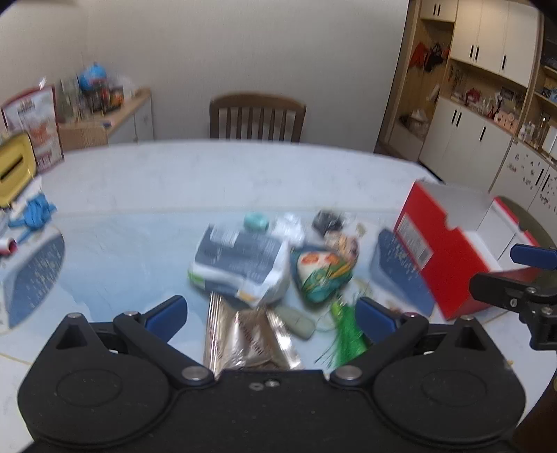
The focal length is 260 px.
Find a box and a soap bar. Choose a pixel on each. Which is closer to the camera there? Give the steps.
Box: at (457, 233), depth ~ 30.5 cm
Soap bar: at (302, 326), depth ~ 26.9 cm
Comparison: 26.9 < 30.5
Closer to the camera: soap bar
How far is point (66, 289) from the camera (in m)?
0.25
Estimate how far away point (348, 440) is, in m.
0.04
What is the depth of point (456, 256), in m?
0.30
